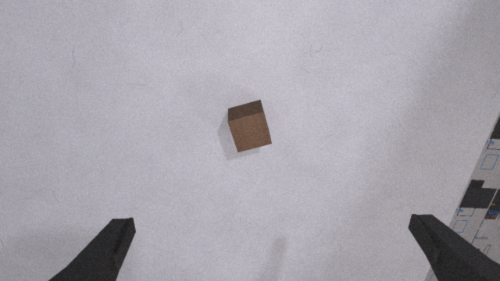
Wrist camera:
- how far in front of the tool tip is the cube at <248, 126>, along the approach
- Roughly 0.095 meters.
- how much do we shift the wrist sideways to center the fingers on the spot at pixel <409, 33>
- My estimate is 0.096 meters to the right.
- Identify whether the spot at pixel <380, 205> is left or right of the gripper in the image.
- Pretty sure it's right.
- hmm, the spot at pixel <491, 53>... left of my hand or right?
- Right.
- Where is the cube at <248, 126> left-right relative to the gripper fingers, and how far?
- 0.008 meters to the left to line up with the cube at <248, 126>.
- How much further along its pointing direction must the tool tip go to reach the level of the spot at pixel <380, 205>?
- Approximately 0.121 meters.
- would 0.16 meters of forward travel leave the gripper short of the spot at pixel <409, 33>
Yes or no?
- no
